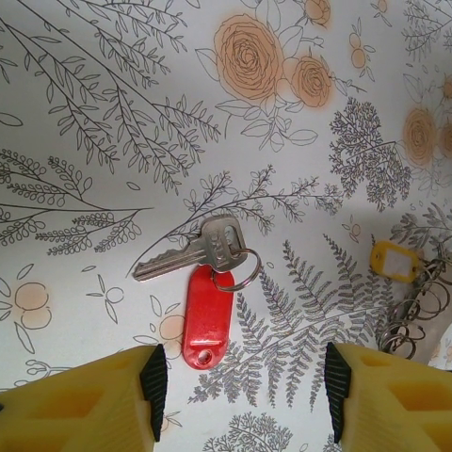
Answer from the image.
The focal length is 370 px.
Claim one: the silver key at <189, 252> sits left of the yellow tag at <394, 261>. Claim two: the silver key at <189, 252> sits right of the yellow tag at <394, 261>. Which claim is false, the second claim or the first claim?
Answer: the second claim
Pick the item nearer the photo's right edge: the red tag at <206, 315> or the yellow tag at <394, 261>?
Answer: the yellow tag
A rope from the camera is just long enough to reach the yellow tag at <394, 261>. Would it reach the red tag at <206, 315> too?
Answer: yes
